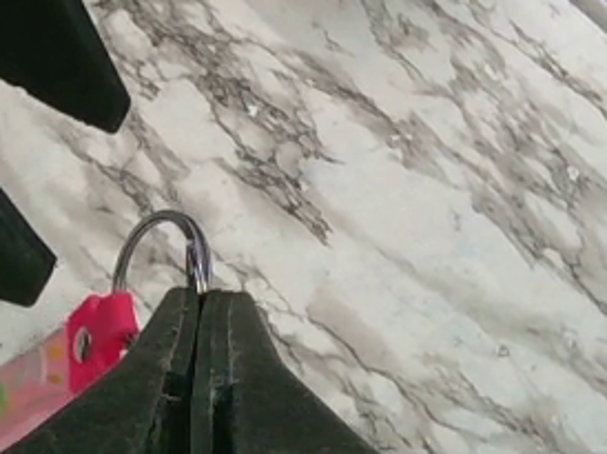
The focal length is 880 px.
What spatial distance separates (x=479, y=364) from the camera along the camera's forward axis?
439mm

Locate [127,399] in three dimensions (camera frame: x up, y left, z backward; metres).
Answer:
(-0.019, 0.019, -0.095)

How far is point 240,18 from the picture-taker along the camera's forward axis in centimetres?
52.6

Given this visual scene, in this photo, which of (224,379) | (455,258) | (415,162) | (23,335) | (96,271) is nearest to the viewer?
(224,379)

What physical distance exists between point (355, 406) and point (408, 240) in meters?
0.106

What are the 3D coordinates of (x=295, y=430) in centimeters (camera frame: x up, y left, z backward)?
(-2.0, 0.1, -8.7)

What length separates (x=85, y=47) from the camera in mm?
186

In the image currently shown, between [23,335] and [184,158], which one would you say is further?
[184,158]

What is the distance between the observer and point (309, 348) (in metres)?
0.412

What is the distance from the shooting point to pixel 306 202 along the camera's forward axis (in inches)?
18.15

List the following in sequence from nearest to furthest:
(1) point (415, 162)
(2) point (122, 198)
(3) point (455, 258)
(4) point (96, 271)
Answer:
(4) point (96, 271) → (2) point (122, 198) → (3) point (455, 258) → (1) point (415, 162)

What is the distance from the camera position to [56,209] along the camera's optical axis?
1.337 ft

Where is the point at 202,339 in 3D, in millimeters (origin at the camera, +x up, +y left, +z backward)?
(-15, 14, -117)

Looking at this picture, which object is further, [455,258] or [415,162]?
[415,162]

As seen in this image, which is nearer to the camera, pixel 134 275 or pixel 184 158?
pixel 134 275

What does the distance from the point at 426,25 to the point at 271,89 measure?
142 millimetres

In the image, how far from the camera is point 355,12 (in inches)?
22.33

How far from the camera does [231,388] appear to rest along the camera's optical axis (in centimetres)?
9.8

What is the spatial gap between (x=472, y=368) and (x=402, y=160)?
0.129 metres

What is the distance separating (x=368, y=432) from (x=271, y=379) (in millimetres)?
306

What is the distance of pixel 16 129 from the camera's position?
0.426 meters

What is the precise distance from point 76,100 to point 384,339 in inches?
10.30

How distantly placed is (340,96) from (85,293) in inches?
8.09
